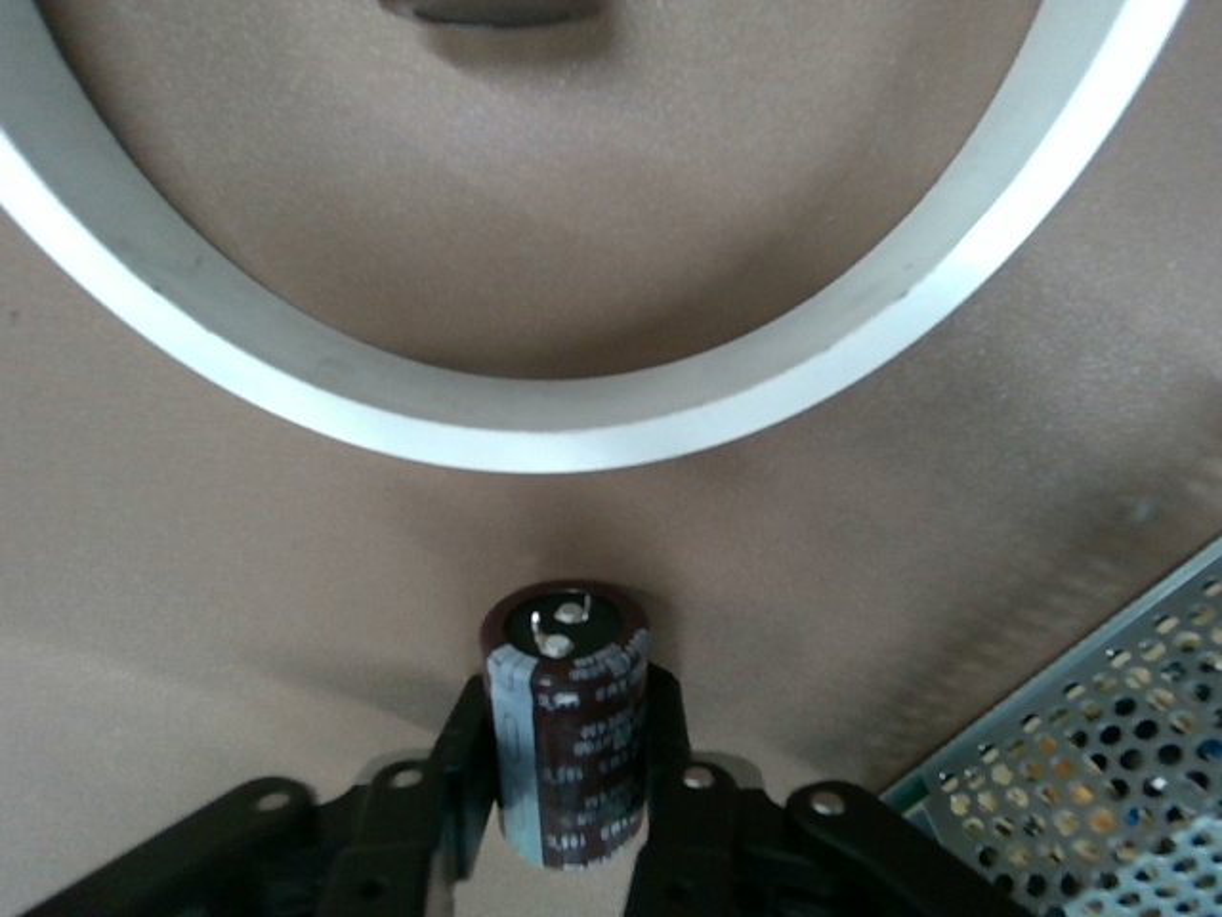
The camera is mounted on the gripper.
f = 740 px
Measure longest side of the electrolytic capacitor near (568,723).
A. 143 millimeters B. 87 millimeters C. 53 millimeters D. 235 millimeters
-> C. 53 millimeters
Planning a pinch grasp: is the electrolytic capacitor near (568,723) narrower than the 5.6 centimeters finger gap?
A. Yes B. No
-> A. Yes
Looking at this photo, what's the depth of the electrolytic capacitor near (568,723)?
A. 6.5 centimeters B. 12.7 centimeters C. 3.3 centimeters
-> B. 12.7 centimeters
